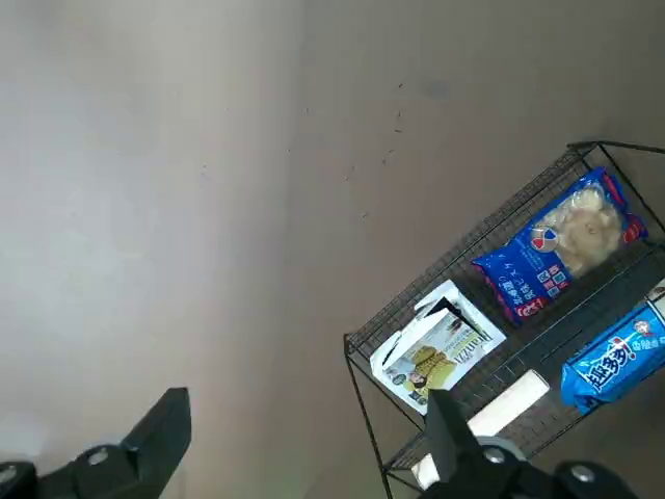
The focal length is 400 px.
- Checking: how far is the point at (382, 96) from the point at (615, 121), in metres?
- 0.300 m
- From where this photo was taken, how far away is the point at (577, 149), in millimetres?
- 516 mm
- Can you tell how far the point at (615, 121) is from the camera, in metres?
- 0.510 m
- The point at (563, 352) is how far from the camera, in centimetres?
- 56.0 cm
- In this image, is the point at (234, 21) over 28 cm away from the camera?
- yes
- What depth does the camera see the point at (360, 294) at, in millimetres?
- 562 mm
